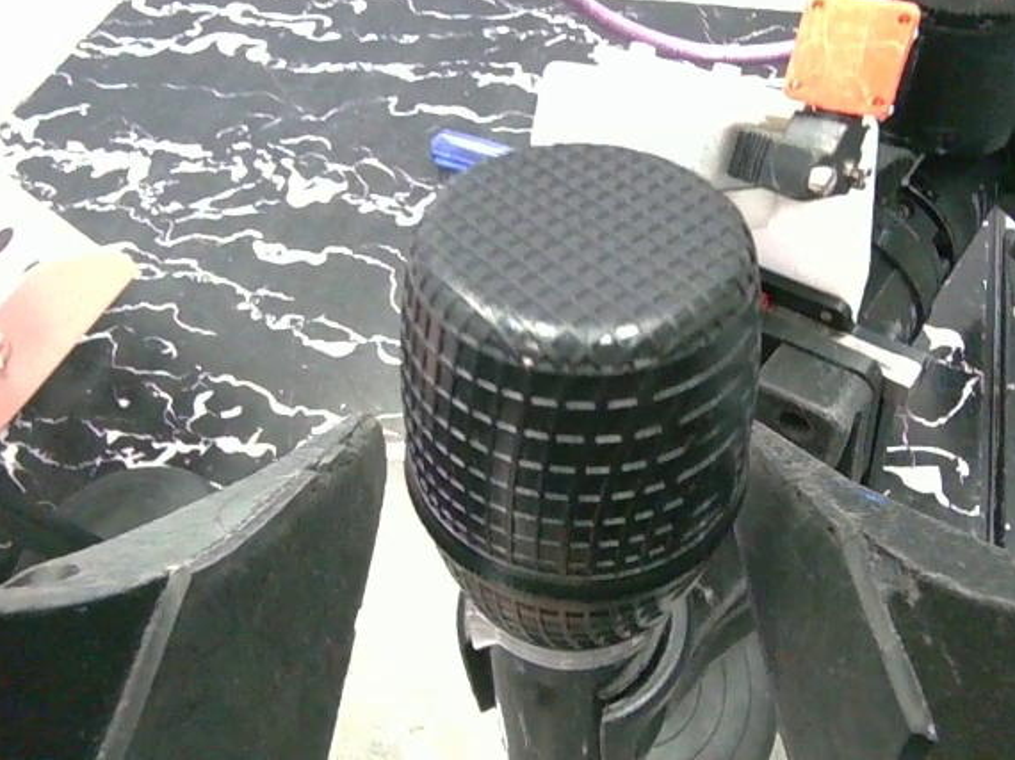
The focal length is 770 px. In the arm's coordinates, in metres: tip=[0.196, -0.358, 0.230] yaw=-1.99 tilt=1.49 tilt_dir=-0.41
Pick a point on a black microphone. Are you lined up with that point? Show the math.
Black microphone: at (583, 266)
Going straight down, the gripper lands at: (554, 431)
Offset right in the image ≈ 0.012 m
Offset up in the image ≈ -0.019 m, ignoring height (the point only appears above the landing spot because of the viewpoint)
Image right, in the arm's axes = (cos(yaw), sin(yaw)) = (cos(-1.99), sin(-1.99)) = (-0.407, -0.913)
Image up, in the arm's axes = (-sin(yaw), cos(yaw)) = (0.913, -0.407)
Move = offset right * image right + offset up * image up = 0.012 * (-0.407, -0.913) + (-0.019) * (0.913, -0.407) = (-0.022, -0.003) m
Target = tip + move = (0.196, -0.358) + (-0.022, -0.003) = (0.174, -0.361) m
Length of the move = sqrt((-0.022)^2 + (-0.003)^2) = 0.022 m
Lined up (within 0.02 m)? 0.022 >= 0.02, so no
